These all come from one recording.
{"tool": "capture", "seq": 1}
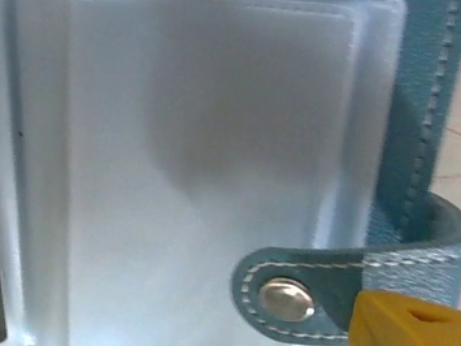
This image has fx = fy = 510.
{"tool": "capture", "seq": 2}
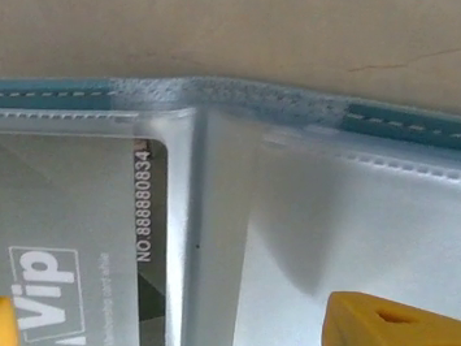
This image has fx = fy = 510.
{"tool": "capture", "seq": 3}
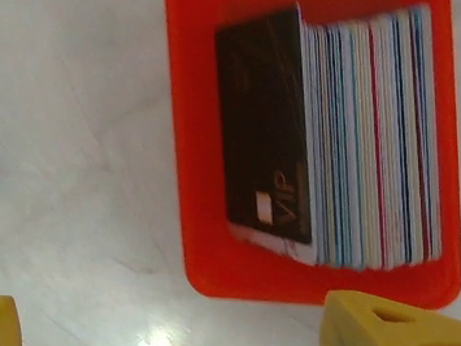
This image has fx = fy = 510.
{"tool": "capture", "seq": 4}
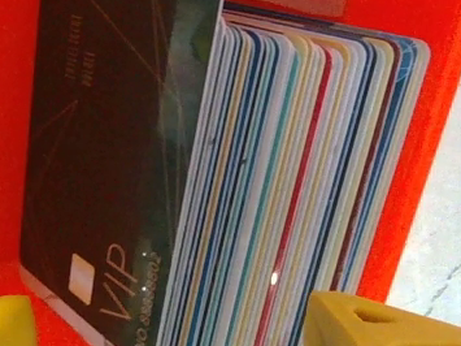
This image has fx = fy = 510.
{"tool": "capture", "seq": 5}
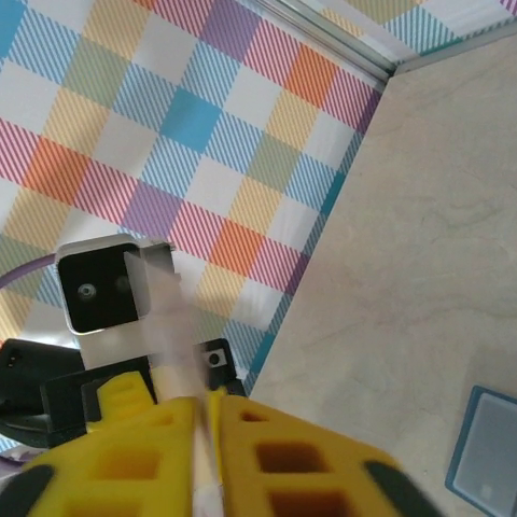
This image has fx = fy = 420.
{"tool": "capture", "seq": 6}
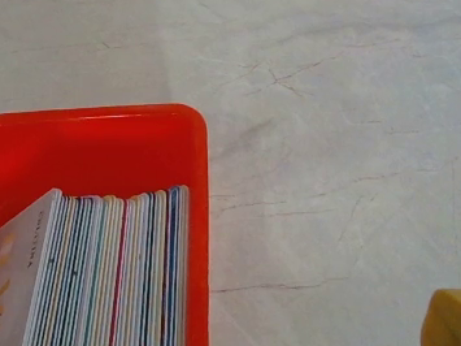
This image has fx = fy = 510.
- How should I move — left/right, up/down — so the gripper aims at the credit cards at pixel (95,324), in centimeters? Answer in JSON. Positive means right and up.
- {"right_cm": -1.8, "up_cm": -2.8}
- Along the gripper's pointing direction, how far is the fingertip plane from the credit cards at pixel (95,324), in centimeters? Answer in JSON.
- {"answer_cm": 2.5}
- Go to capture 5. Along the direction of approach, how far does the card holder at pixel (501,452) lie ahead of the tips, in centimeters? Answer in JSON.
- {"answer_cm": 19.4}
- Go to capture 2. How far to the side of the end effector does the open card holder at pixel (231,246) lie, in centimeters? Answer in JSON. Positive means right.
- {"right_cm": 1.3}
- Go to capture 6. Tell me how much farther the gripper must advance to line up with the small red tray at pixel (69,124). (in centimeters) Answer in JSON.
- {"answer_cm": 8.8}
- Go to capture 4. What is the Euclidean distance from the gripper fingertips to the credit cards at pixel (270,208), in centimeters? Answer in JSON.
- {"answer_cm": 3.1}
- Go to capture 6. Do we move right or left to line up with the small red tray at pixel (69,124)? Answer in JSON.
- {"answer": "left"}
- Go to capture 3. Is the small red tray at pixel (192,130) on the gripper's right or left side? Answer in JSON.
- {"answer": "right"}
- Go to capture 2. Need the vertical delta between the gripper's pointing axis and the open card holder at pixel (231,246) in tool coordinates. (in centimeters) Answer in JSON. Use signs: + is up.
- {"up_cm": 0.7}
